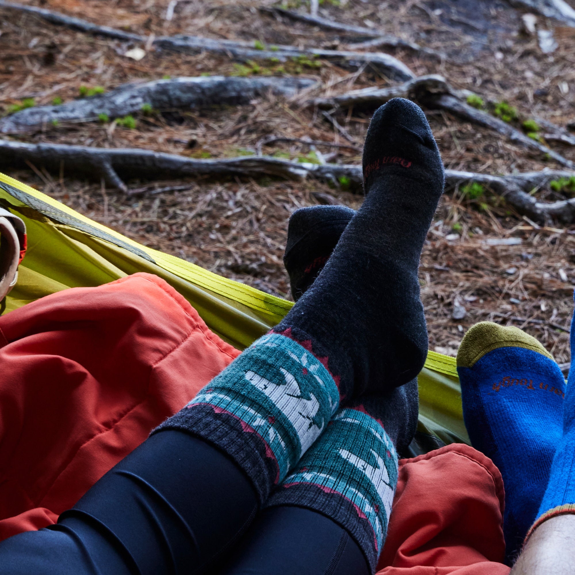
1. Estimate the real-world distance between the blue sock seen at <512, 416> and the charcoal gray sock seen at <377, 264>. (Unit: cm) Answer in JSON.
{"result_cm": 18.4}
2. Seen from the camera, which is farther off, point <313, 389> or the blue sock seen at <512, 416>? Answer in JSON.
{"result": "blue sock seen at <512, 416>"}
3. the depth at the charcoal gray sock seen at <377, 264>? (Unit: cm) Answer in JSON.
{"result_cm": 71.0}
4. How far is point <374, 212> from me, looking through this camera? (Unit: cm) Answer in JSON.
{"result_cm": 75.6}
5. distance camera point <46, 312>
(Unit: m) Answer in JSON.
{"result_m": 0.623}
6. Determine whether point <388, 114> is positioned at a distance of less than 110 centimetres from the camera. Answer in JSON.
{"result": true}
